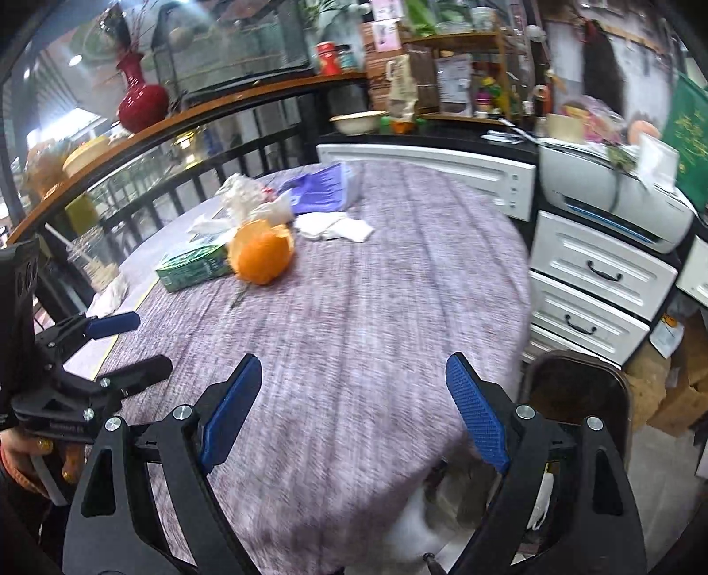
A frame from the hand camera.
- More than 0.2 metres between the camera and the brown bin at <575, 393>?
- yep
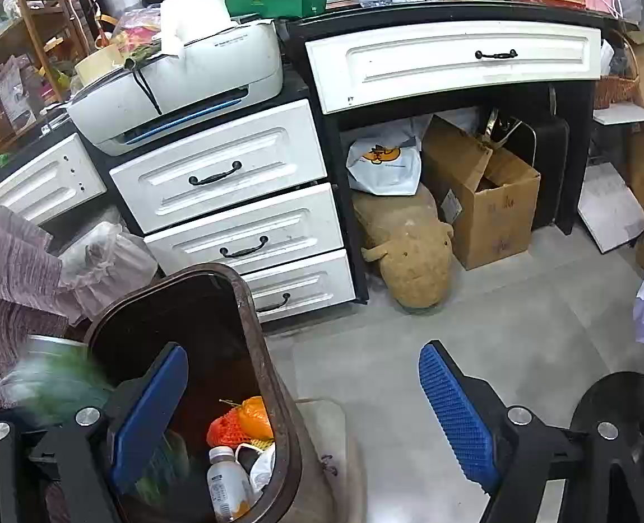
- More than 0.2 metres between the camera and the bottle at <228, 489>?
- yep
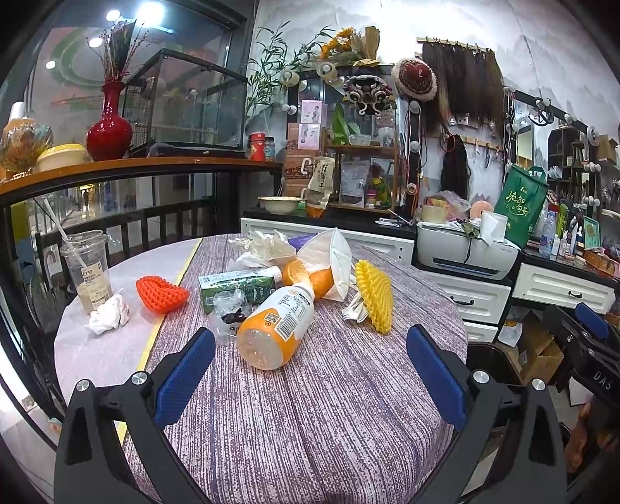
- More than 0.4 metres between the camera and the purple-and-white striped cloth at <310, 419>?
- nope
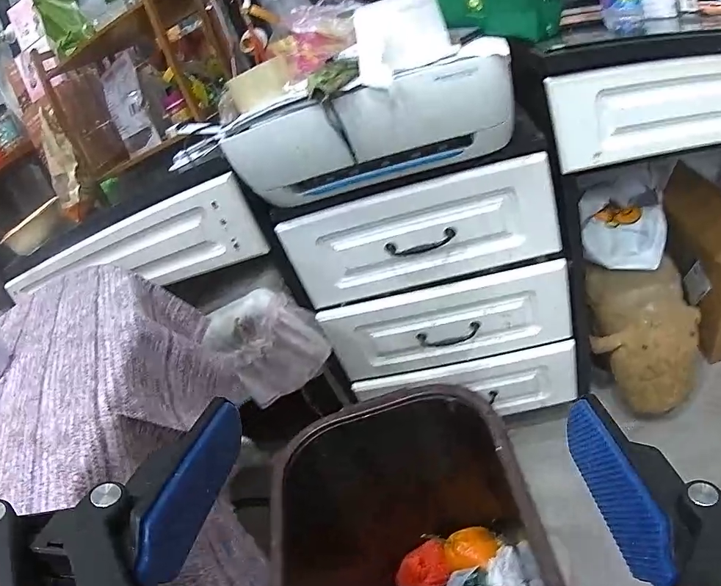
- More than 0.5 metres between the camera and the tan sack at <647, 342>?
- yep
